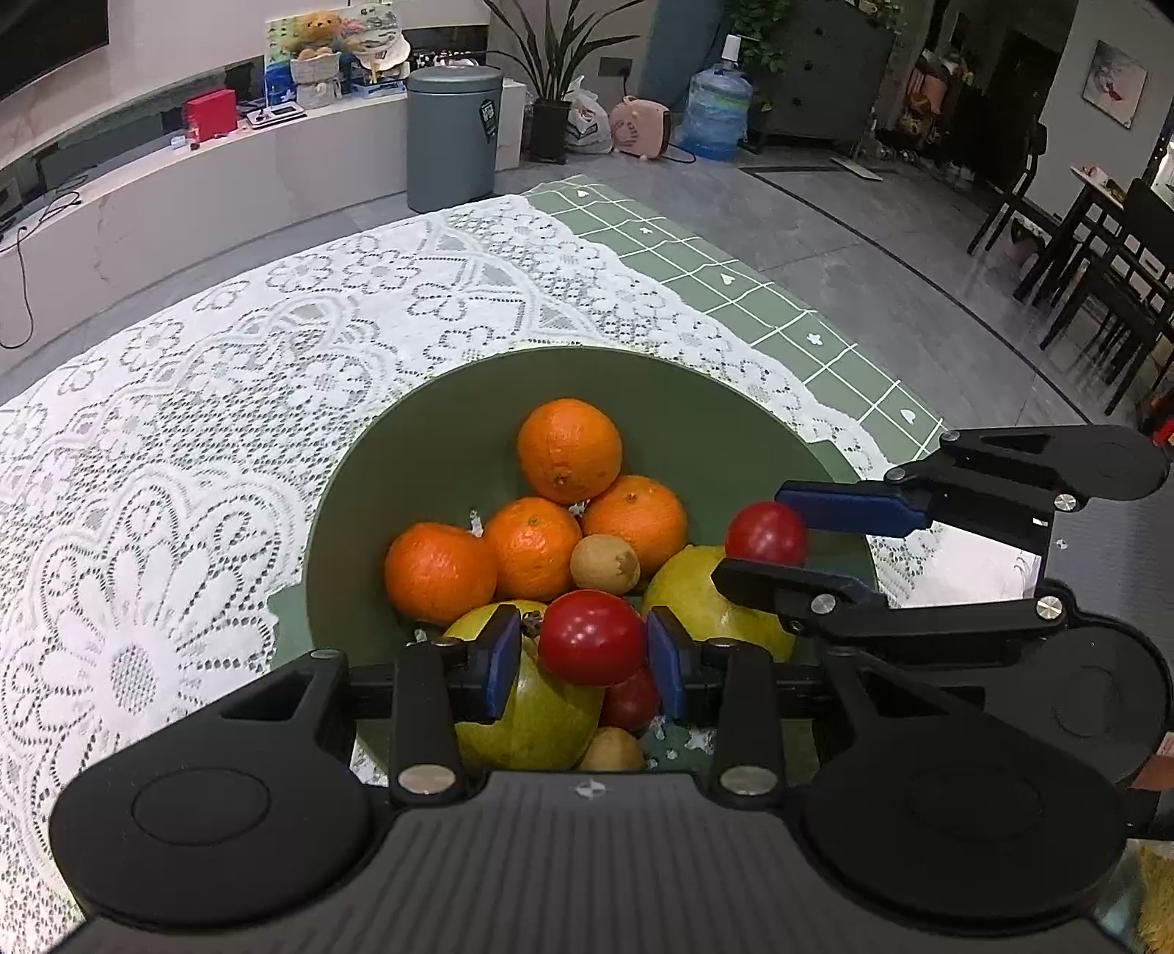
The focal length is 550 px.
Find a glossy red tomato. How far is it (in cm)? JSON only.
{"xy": [593, 637], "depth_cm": 14.3}
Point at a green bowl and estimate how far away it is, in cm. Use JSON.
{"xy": [705, 412], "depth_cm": 23.8}
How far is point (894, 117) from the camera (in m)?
3.117
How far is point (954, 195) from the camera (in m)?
2.970
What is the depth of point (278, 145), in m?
1.021
